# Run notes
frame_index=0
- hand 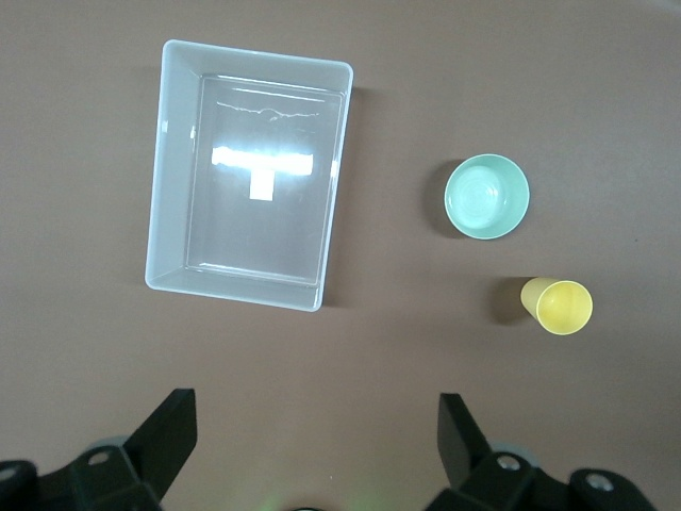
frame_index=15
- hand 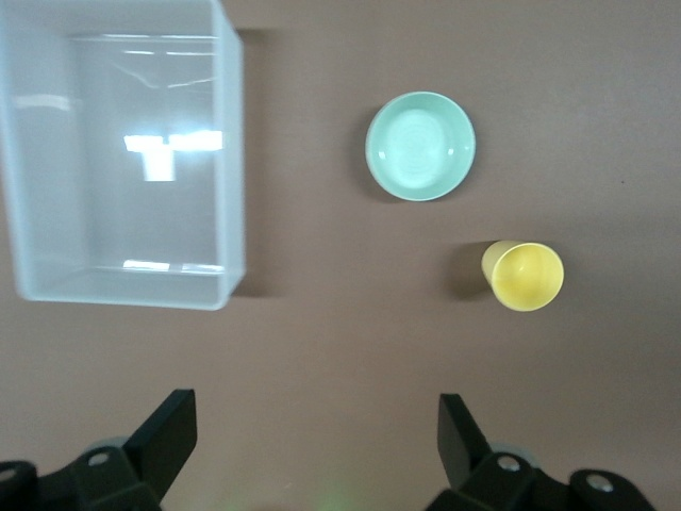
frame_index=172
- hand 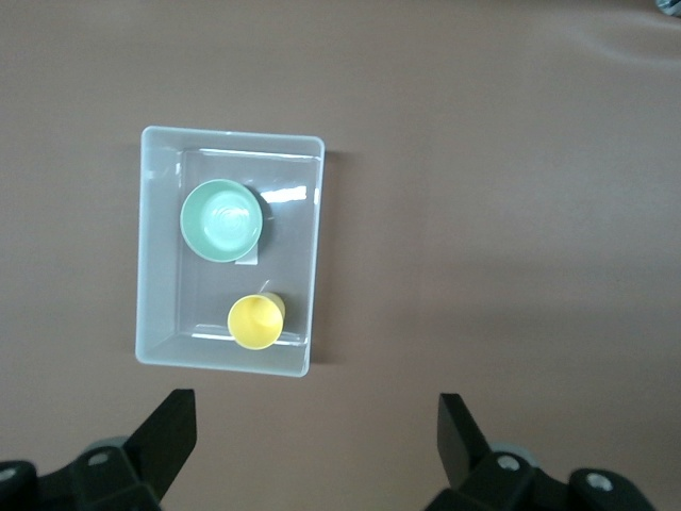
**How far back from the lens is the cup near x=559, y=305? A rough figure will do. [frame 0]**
610 mm

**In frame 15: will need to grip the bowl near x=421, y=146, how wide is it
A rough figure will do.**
125 mm

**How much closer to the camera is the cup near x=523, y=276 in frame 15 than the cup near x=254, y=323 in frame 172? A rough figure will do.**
94 mm

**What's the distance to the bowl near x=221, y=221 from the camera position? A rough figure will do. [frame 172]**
646 mm

